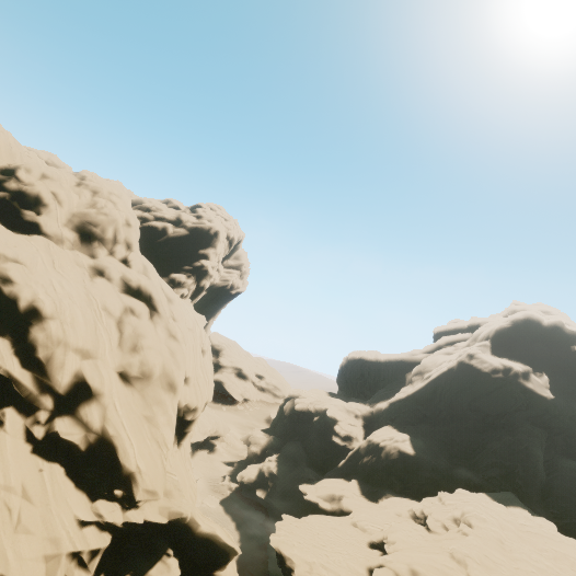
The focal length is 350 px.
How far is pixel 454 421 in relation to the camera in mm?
58863

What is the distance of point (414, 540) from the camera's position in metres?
34.3

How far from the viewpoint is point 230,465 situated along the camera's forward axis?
75.2m

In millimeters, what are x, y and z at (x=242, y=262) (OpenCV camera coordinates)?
(-8791, -4861, 66683)

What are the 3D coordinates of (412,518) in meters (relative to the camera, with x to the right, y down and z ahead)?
(14.16, 26.43, 40.42)

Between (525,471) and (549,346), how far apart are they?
2702 centimetres

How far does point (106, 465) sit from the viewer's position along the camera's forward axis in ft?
67.7

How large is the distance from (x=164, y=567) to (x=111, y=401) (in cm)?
1000

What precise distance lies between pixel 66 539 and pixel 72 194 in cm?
2813

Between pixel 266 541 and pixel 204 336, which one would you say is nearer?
pixel 204 336

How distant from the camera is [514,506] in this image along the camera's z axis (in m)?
42.5

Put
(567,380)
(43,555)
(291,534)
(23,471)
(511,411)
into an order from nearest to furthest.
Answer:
1. (43,555)
2. (23,471)
3. (291,534)
4. (511,411)
5. (567,380)

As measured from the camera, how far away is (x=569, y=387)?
6010 centimetres

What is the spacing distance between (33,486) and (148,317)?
14.0 metres

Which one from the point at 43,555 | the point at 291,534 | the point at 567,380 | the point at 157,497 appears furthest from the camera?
the point at 567,380

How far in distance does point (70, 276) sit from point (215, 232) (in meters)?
27.1

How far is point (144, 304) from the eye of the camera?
2963 centimetres

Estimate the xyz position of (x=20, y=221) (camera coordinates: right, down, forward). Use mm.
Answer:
(-22490, -5532, 28804)

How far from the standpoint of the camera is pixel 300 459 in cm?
6327

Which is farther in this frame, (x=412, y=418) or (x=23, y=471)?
(x=412, y=418)

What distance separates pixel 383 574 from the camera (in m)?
28.3

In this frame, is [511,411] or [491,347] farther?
[491,347]

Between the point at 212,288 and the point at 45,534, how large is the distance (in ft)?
144
